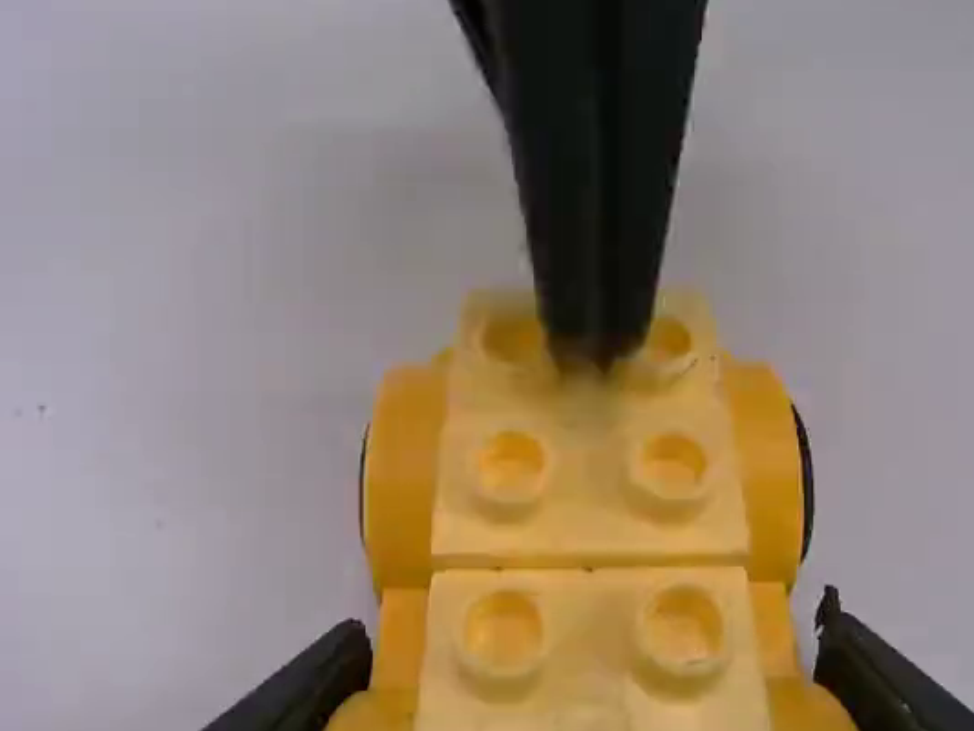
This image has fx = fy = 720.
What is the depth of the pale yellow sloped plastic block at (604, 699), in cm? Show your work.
Real size ≈ 2.9 cm
Edges: (421, 699), (766, 699)
Size in pixels = 766 − 421 = 345 px
Depth = focal length × real size ÷ size in pixels = 720 × 2.9 ÷ 345 = 6.1 cm
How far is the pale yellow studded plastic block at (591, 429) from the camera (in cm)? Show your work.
Real size ≈ 3.0 cm
Edges: (443, 432), (732, 428)
Size in pixels = √((732 − 443)² + (432 − 428)²) = 289 px
Depth = focal length × real size ÷ size in pixels = 720 × 3.0 ÷ 289 = 7.5 cm
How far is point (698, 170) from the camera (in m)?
0.18
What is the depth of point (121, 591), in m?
0.11
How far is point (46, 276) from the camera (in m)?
0.15
